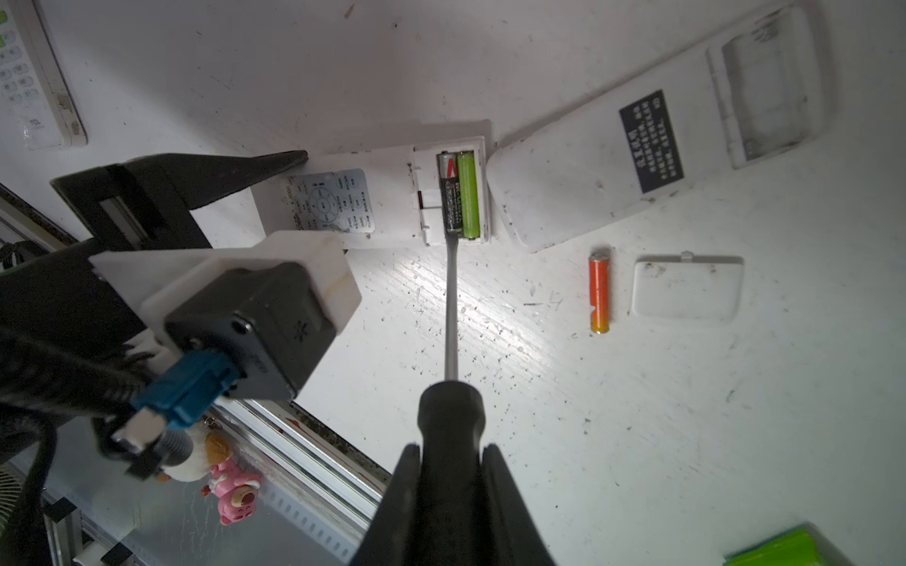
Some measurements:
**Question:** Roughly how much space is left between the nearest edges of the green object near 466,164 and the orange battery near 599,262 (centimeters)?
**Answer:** About 6.1 cm.

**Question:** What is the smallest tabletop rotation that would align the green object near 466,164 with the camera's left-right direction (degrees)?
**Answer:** About 86°.

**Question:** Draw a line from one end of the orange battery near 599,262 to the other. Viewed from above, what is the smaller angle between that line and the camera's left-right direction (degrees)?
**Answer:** About 83°.

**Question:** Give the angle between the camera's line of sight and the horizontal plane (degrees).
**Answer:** About 64°.

